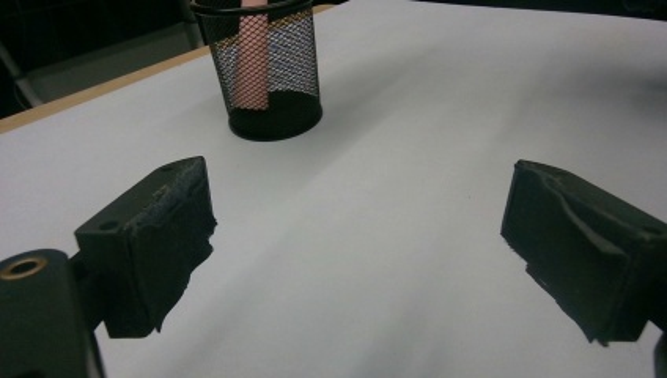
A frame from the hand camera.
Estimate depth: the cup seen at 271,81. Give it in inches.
That's 9.7 inches.

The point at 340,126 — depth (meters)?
Roughly 0.290 meters.

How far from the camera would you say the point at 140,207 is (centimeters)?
7.2 centimeters or so.

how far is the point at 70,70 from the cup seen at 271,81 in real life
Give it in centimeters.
Straight line: 161.5 centimeters.

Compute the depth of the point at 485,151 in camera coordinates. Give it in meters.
Somewhere near 0.250 meters.

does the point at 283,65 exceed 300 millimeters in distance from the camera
Nope

